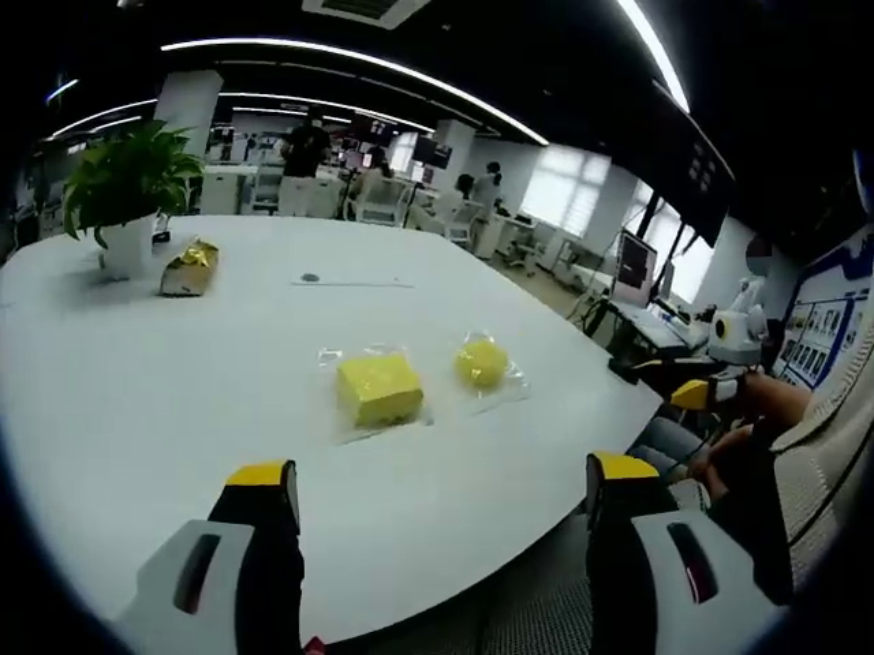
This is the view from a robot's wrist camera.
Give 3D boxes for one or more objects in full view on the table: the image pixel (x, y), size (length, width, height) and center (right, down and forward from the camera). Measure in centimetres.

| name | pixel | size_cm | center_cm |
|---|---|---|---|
| yellow square block | [376, 390] | [8.8, 7.5, 4.1] | [-7.2, 7.7, 33.7] |

